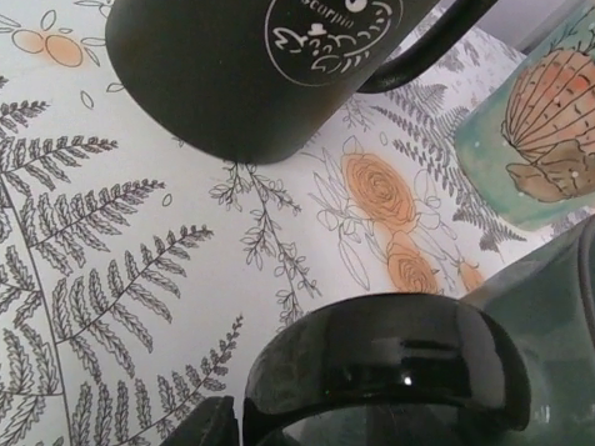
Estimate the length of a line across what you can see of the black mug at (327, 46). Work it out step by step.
Actual size ≈ 12.3 cm
Endpoints: (108, 46), (450, 46)
Size in the image = 450 − 108 = 342 px
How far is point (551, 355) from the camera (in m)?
0.080
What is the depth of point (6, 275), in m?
0.120
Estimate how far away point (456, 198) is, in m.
0.264
